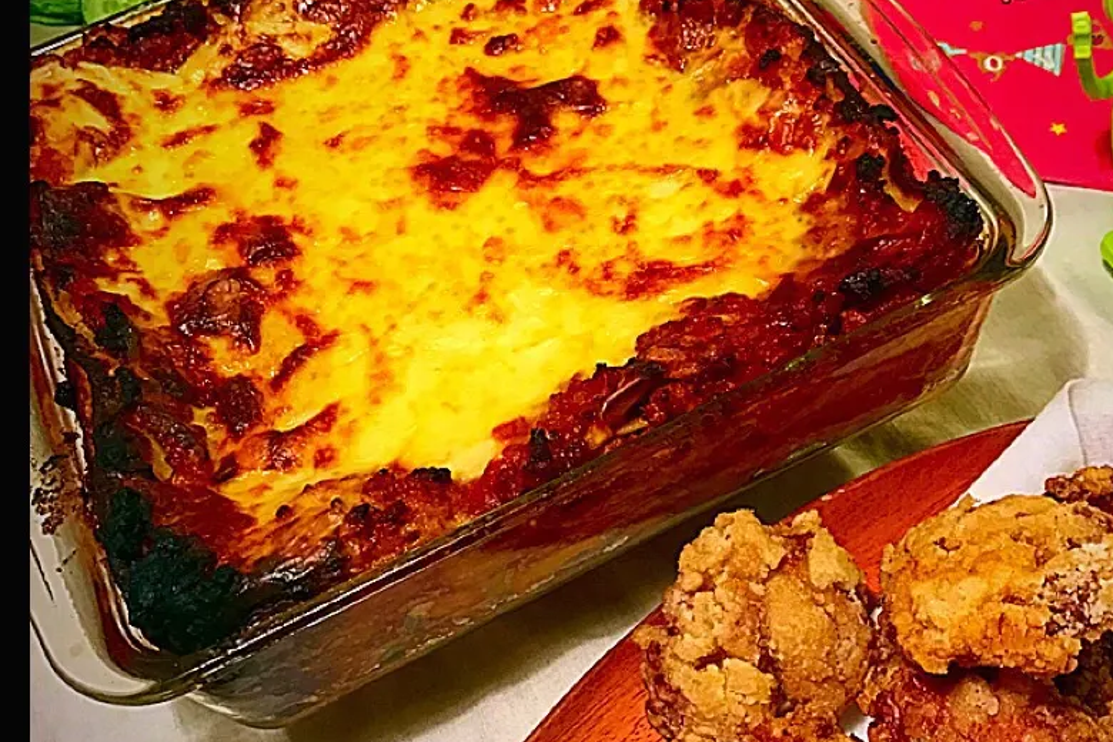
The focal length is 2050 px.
Q: From this vantage point, how far off is the fried chicken piece @ (1036, 575)? Roughly is fine.
A: 44 centimeters.
